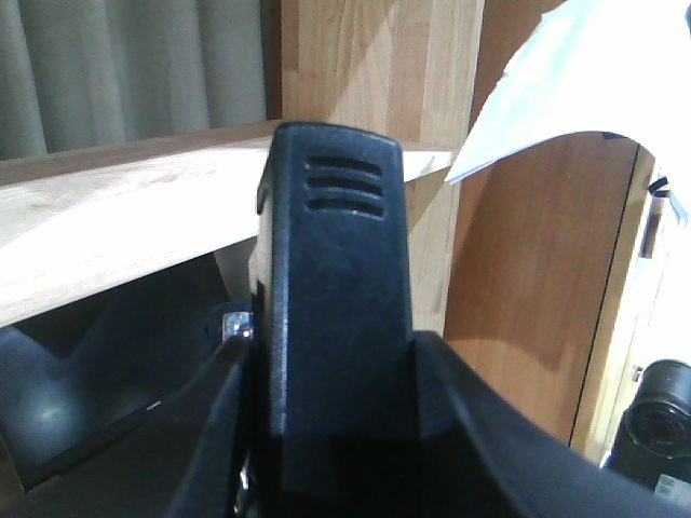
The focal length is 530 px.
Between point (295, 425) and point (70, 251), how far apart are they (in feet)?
0.791

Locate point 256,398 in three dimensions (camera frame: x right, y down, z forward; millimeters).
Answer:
(-15, 32, 106)

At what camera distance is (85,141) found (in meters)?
0.675

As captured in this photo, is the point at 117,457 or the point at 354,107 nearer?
the point at 117,457

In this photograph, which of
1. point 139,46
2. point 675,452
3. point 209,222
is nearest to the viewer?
point 209,222

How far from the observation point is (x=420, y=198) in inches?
26.33

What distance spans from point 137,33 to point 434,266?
0.490 meters

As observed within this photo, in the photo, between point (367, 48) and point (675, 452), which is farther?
point (367, 48)

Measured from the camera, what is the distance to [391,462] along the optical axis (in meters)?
0.099

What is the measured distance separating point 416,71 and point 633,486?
621 mm

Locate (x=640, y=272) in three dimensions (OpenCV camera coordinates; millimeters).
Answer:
(408, 46, 709)

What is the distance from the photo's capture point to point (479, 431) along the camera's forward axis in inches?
3.15

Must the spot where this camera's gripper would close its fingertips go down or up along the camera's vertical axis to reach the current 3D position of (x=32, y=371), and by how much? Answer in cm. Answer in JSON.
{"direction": "down", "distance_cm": 9.9}

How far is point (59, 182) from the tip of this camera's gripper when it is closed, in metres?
0.371

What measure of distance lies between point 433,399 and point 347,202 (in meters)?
0.044

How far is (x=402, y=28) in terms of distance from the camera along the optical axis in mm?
637

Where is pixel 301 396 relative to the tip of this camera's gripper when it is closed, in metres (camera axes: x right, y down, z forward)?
(-0.006, 0.000, -0.020)

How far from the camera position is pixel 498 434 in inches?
3.11

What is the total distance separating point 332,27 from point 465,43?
0.629 feet

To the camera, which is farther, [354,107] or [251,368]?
[354,107]

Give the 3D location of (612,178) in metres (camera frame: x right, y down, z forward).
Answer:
(0.343, -0.073, 0.656)

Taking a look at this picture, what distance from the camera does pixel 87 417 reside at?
546 millimetres

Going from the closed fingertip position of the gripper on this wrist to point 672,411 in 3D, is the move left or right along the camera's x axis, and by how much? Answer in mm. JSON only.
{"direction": "right", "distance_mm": 314}

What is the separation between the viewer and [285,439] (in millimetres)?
96

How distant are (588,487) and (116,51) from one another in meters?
0.736

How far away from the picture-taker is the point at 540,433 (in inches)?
3.16

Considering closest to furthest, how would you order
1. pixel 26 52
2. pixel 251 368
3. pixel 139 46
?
1. pixel 251 368
2. pixel 26 52
3. pixel 139 46
